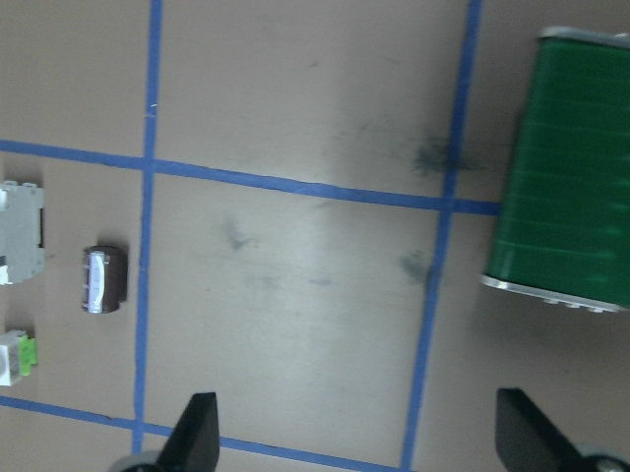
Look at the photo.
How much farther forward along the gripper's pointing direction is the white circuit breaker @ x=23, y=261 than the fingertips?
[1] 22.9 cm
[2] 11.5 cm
[1] 22.9 cm
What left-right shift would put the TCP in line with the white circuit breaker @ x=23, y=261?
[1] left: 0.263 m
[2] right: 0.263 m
[1] left: 0.263 m
